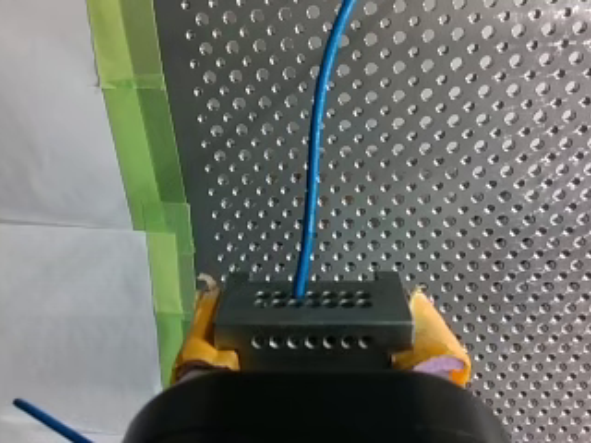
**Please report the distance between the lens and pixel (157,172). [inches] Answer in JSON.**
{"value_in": 17.9}

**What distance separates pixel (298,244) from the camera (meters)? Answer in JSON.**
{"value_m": 0.470}

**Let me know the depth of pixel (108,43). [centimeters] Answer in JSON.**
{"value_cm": 42.1}

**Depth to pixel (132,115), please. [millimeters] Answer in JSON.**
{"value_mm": 440}

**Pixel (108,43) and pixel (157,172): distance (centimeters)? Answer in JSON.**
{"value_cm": 10.2}

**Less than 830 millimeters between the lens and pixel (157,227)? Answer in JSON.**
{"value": true}

